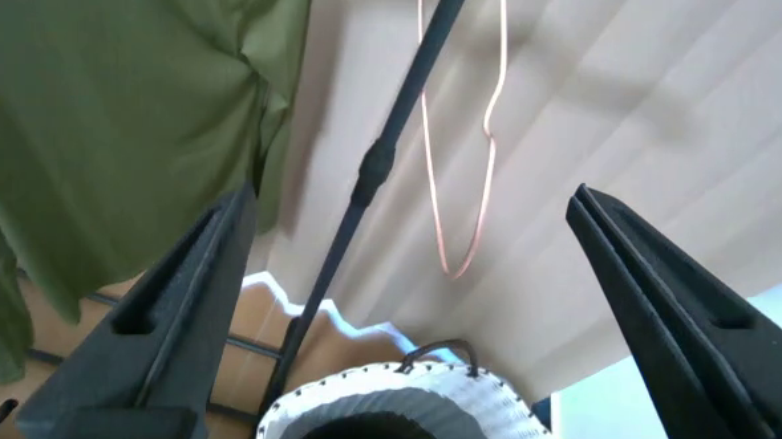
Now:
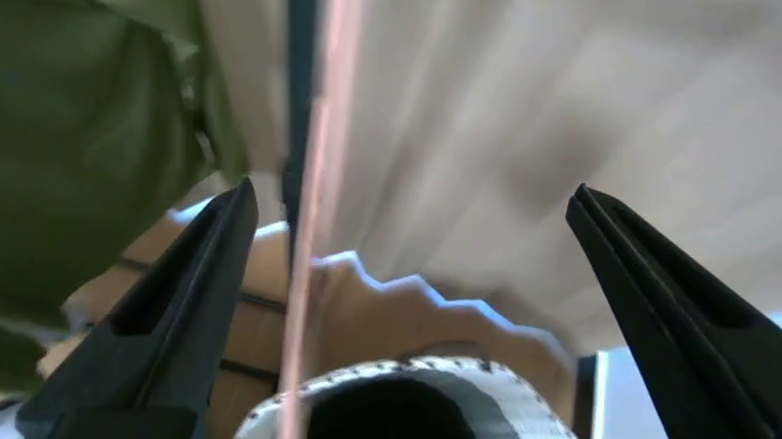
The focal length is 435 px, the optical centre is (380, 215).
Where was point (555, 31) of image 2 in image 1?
[524, 89]
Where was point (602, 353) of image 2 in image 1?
[556, 394]
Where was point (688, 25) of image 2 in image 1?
[604, 91]
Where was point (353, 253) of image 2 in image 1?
[332, 302]
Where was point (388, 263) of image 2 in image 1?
[364, 309]
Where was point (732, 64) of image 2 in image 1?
[632, 119]
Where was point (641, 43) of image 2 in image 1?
[577, 101]
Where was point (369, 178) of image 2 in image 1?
[366, 215]
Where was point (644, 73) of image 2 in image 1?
[579, 123]
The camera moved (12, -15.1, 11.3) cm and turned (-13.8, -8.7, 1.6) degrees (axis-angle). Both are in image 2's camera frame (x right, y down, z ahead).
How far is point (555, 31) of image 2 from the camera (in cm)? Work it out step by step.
Match in image 1: (524, 89)
Lens distortion: small
With the camera's turn undone = (524, 89) rotated by (13.8, 8.7, -1.6) degrees = (618, -56)
Disparity in y = -56 - 31 = -87 px
Pixels from centre = -56 - 215 = -271 px
Depth = (focal length · move down - pixels from centre · move ahead) / disparity = (435 · (-15.1) - (-271) · 11.3) / (-87) = (-6568.5 - (-3062.3)) / (-87) = -3506.2 / (-87) = 40.3 cm
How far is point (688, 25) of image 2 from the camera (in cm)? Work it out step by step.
Match in image 1: (604, 91)
Lens distortion: small
With the camera's turn undone = (604, 91) rotated by (13.8, 8.7, -1.6) degrees = (723, -64)
Disparity in y = -64 - 25 = -89 px
Pixels from centre = -64 - 215 = -279 px
Depth = (focal length · move down - pixels from centre · move ahead) / disparity = (435 · (-15.1) - (-279) · 11.3) / (-89) = (-6568.5 - (-3152.7)) / (-89) = -3415.8 / (-89) = 38.4 cm
